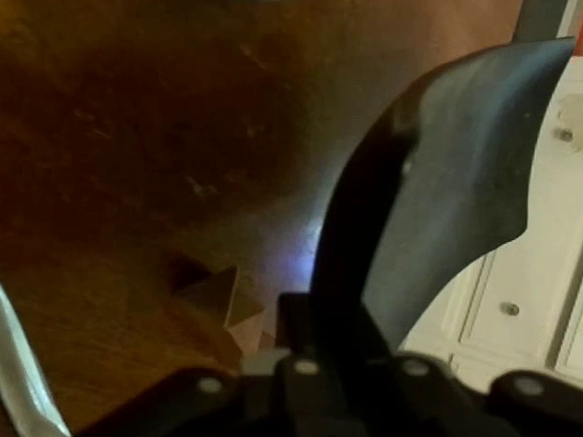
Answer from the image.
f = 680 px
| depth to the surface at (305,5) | 30.8 centimetres |
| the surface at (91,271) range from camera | 23.6 centimetres |
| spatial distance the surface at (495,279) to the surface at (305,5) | 151.1 centimetres |
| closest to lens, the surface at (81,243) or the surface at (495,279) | the surface at (81,243) |
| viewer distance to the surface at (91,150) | 22.6 centimetres |
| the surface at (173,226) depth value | 26.7 centimetres |
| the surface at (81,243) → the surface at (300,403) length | 14.1 centimetres |
